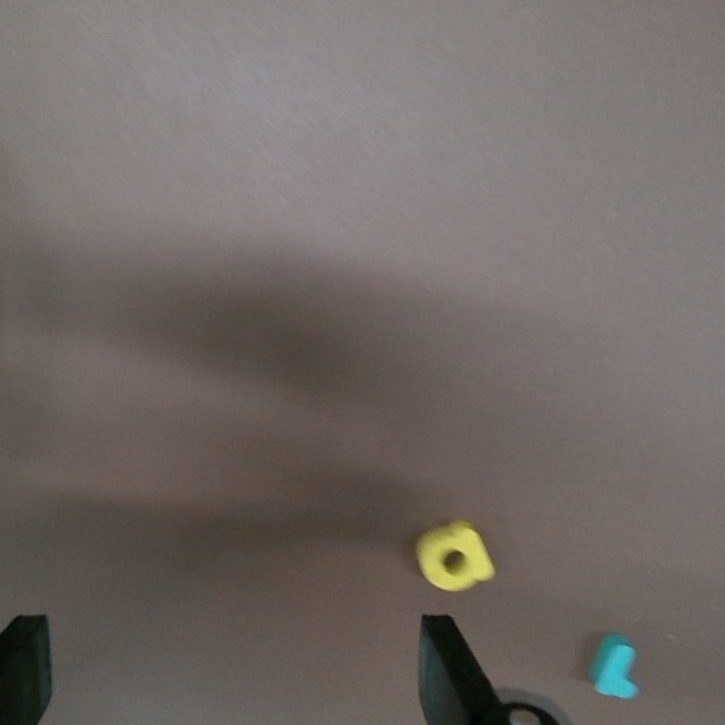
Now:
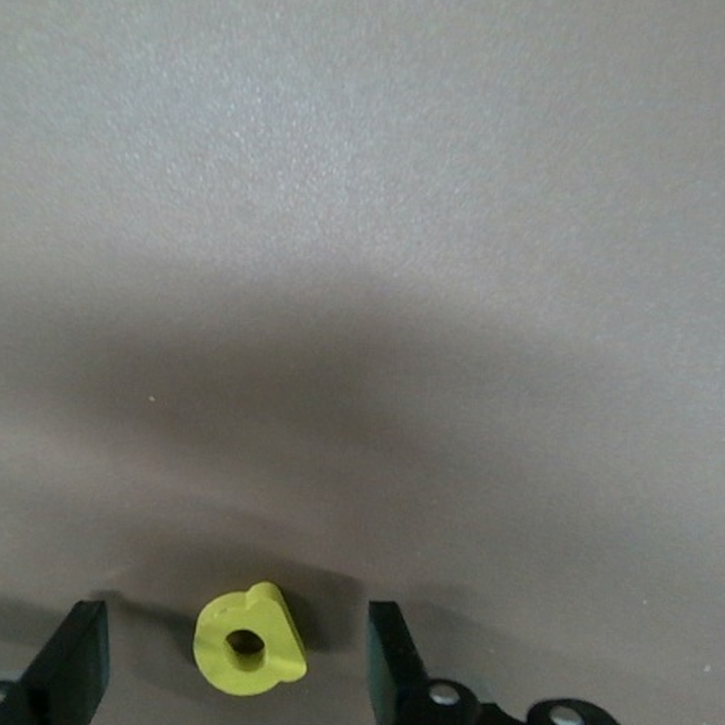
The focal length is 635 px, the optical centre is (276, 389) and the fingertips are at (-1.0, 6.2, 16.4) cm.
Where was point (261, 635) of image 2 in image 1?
[465, 553]
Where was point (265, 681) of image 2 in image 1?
[468, 582]
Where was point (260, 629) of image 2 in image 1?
[464, 549]
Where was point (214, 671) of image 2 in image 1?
[435, 576]
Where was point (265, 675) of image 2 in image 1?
[467, 578]
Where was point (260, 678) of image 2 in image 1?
[464, 580]
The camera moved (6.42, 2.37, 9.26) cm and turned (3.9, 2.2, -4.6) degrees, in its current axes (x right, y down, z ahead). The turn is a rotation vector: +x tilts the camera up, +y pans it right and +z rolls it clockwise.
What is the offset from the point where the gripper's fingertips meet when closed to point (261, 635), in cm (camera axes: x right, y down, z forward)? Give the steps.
Same point in image 1: (465, 553)
Lens distortion: small
Corrected for the turn = (465, 553) rotated by (-3.9, -2.2, 4.6) degrees = (427, 612)
Disparity in x = 427 - 261 = 166 px
Pixels from centre = 427 - 276 = 151 px
Depth = (focal length * move right - pixels from centre * move ahead) / disparity = (635 * 6.42 - 151 * 9.26) / 166 = (4076.7 - 1398.26) / 166 = 2678.44 / 166 = 16.1 cm
Right of the camera = (x - centre x) * depth / focal length = (261 - 276) * 16.1 / 635 = -0.4 cm
Down from the camera = (y - centre y) * depth / focal length = (635 - 389) * 16.1 / 635 = 6.2 cm
Offset = (right, down, depth) - fingertips = (-0.4, 6.2, 16.1) - (-1.0, 6.2, 16.4) = (0.6, 0.0, -0.3) cm
Between the fingers? yes
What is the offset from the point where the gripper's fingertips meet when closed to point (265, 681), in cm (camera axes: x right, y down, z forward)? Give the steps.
Same point in image 1: (468, 582)
Lens distortion: small
Corrected for the turn = (468, 582) rotated by (-3.9, -2.2, 4.6) degrees = (428, 642)
Disparity in x = 428 - 265 = 163 px
Pixels from centre = 428 - 276 = 152 px
Depth = (focal length * move right - pixels from centre * move ahead) / disparity = (635 * 6.42 - 152 * 9.26) / 163 = (4076.7 - 1407.52) / 163 = 2669.18 / 163 = 16.4 cm
Right of the camera = (x - centre x) * depth / focal length = (265 - 276) * 16.4 / 635 = -0.3 cm
Down from the camera = (y - centre y) * depth / focal length = (681 - 389) * 16.4 / 635 = 7.5 cm
Offset = (right, down, depth) - fingertips = (-0.3, 7.5, 16.4) - (-1.0, 6.2, 16.4) = (0.7, 1.3, 0.0) cm
Between the fingers? maybe
